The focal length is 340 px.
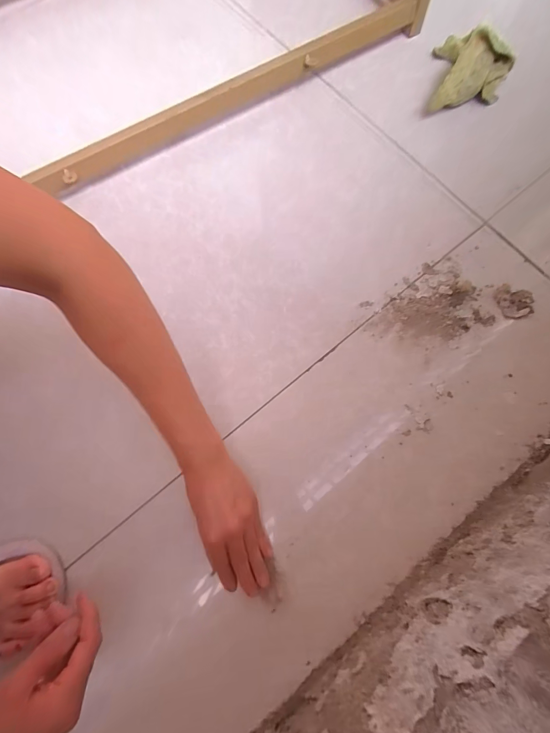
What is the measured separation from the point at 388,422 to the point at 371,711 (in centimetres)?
25.5

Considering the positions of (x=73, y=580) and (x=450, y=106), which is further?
(x=450, y=106)

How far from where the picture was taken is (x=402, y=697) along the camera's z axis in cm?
25.6

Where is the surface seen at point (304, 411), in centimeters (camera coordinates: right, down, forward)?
(3.7, 5.6, 41.3)

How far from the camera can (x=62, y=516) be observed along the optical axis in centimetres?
39.0

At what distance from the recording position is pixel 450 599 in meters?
0.305

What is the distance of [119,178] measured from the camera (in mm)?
491

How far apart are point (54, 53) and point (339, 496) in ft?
2.942

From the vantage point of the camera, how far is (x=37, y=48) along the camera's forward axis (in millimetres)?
614

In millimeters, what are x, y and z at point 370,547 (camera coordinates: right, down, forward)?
(106, 200, 372)

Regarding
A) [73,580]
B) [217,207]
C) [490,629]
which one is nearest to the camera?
[490,629]

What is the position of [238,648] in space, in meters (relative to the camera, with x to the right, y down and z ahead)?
(-0.039, 0.299, 0.357)

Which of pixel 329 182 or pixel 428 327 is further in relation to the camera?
pixel 329 182

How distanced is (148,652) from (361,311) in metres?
0.464

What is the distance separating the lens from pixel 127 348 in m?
0.281

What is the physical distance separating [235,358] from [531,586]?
13.74 inches

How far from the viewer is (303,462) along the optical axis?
0.397 m

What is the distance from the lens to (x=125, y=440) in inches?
16.09

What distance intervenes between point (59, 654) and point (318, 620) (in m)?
0.238

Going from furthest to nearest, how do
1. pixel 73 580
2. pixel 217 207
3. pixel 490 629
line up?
pixel 217 207 > pixel 73 580 > pixel 490 629

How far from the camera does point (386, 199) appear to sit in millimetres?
486

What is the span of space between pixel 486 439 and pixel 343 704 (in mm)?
304

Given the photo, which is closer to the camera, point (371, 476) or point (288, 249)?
point (371, 476)
